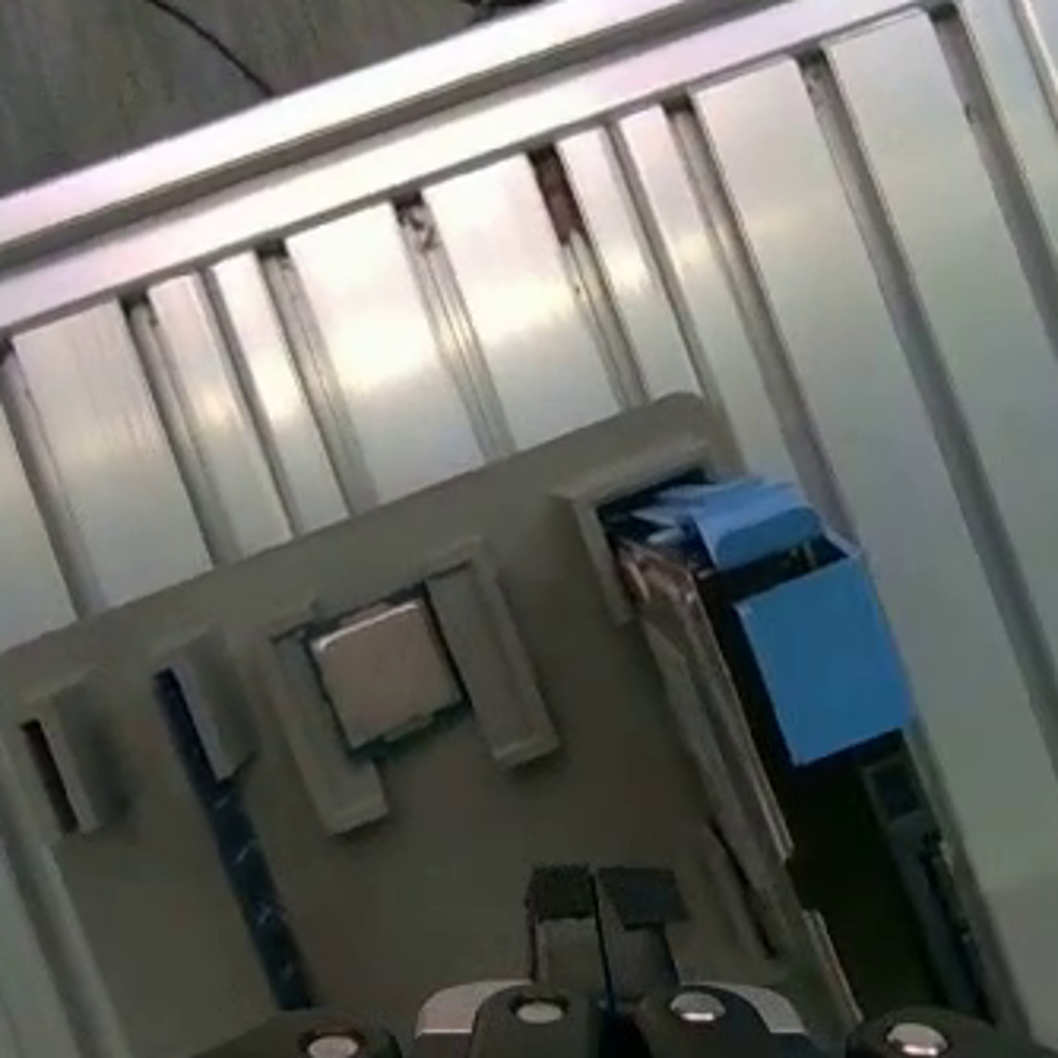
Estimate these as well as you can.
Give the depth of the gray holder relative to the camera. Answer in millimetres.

336 mm

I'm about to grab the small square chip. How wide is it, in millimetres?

33 mm

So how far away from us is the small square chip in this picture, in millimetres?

326 mm

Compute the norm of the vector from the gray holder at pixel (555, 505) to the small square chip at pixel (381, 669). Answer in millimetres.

63 mm

